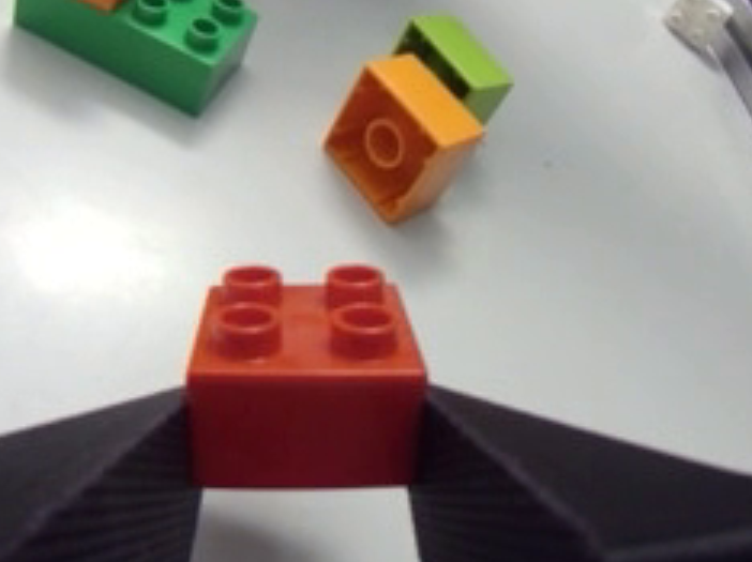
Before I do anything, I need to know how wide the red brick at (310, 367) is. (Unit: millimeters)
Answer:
The estimated width of the red brick at (310, 367) is 32 mm.
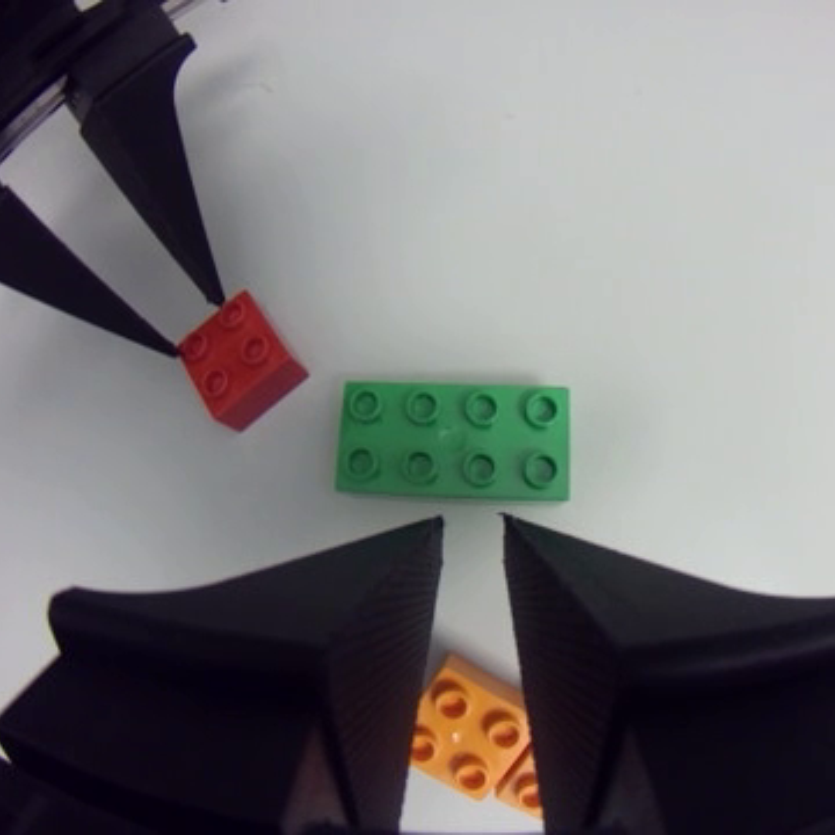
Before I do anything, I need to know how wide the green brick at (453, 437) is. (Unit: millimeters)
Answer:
The estimated width of the green brick at (453, 437) is 31 mm.
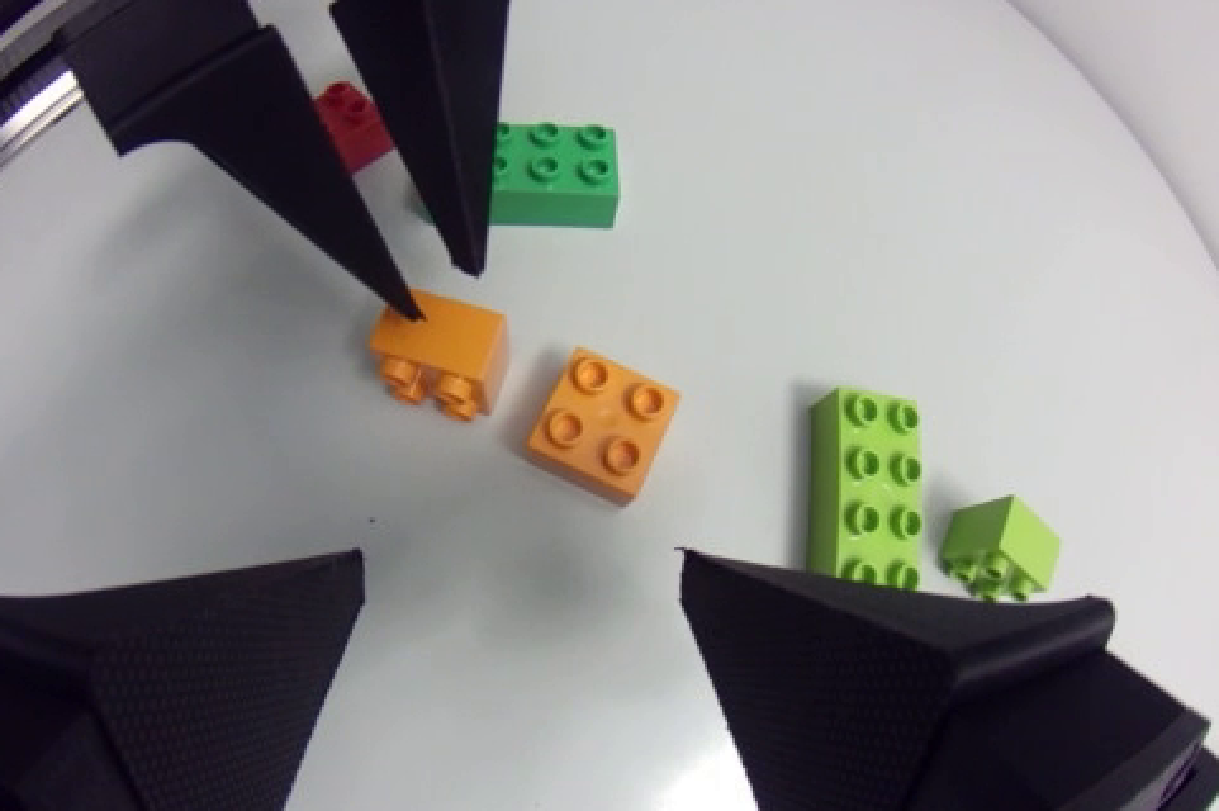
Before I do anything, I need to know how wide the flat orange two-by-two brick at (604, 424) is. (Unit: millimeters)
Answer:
The estimated width of the flat orange two-by-two brick at (604, 424) is 32 mm.
